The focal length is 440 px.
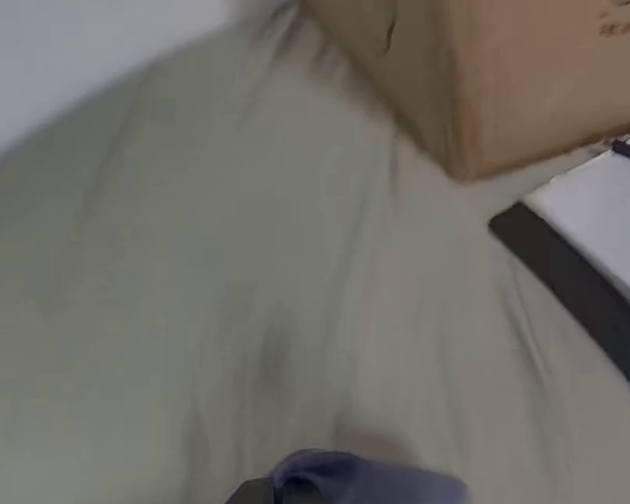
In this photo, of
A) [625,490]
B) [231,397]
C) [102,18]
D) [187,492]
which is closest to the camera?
[625,490]

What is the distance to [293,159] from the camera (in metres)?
0.400

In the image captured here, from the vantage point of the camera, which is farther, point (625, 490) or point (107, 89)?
point (107, 89)

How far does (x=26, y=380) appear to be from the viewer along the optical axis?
1.025ft

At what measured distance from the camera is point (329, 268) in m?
0.306

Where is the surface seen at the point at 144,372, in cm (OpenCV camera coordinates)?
(-11.9, 8.3, 28.7)

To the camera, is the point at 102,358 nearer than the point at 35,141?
Yes

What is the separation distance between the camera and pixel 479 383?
0.745 feet

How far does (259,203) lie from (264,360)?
148 millimetres

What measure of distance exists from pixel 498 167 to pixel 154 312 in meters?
0.286

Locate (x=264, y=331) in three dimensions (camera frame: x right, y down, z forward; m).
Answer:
(-0.033, 0.052, 0.286)

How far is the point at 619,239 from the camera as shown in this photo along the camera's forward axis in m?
0.248

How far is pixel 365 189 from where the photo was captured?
35.0cm

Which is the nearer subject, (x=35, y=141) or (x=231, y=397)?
(x=231, y=397)

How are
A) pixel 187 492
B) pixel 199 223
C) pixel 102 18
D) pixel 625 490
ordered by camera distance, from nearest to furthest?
1. pixel 625 490
2. pixel 187 492
3. pixel 199 223
4. pixel 102 18

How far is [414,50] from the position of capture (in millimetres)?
309

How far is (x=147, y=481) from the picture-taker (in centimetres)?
23.3

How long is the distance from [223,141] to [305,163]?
0.375 feet

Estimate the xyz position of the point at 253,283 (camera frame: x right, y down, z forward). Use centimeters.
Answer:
(-4.3, 2.2, 31.4)

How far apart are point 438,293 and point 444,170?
4.59 inches

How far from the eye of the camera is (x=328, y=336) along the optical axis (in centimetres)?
27.1

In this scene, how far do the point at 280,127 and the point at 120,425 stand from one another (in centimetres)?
31.6

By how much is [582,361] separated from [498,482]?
0.275 ft
